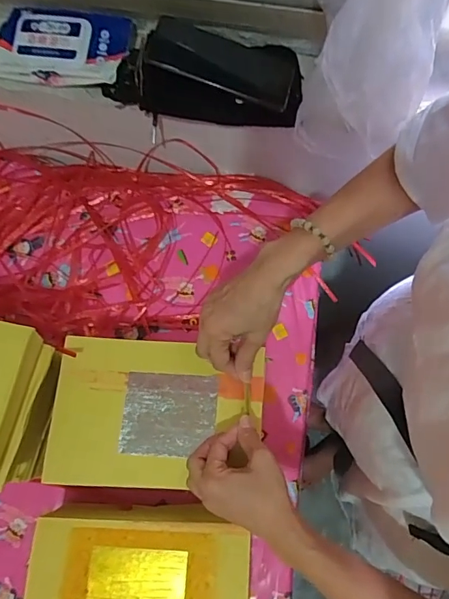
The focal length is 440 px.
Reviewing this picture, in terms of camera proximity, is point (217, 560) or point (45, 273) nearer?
point (217, 560)

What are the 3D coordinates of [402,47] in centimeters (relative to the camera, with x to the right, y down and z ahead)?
(15.9, -22.2, 39.4)

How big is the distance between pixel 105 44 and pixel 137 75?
0.074 m

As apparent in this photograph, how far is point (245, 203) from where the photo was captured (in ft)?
2.189

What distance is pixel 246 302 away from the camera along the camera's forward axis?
412 millimetres

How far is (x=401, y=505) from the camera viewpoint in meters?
0.389

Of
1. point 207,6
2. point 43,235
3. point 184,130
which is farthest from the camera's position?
point 43,235

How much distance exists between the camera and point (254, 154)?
0.646 meters

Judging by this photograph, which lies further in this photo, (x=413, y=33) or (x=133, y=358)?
(x=133, y=358)

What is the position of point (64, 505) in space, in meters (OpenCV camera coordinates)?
(-0.197, 0.256, 0.548)

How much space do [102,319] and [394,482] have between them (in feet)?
1.382

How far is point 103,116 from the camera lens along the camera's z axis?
617mm

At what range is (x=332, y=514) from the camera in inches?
48.20

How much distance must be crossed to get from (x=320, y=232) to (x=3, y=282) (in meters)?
0.480

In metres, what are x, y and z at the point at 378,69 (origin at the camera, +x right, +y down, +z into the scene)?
(0.141, -0.207, 0.403)

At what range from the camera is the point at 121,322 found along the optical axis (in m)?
0.624

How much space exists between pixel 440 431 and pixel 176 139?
1.673 ft

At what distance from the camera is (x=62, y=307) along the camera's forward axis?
0.629m

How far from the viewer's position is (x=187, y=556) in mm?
459

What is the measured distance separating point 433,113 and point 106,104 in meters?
0.417

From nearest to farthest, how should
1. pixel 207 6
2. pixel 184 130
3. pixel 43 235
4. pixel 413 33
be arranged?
pixel 413 33 < pixel 207 6 < pixel 184 130 < pixel 43 235

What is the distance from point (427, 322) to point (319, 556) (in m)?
0.210

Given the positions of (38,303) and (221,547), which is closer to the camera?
(221,547)
